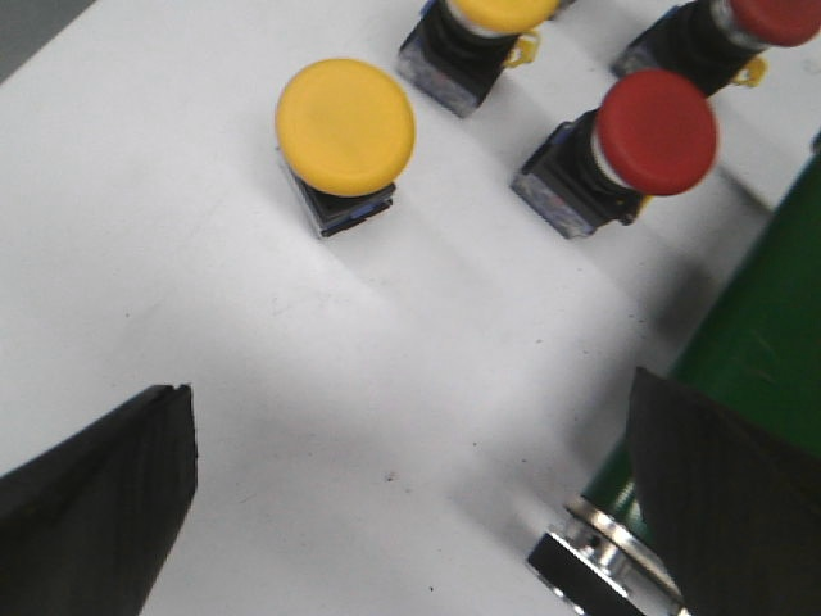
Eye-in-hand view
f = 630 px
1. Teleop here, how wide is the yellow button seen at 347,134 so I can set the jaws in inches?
1.4 inches
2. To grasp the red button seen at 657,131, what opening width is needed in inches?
1.5 inches
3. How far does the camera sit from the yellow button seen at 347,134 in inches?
6.6 inches
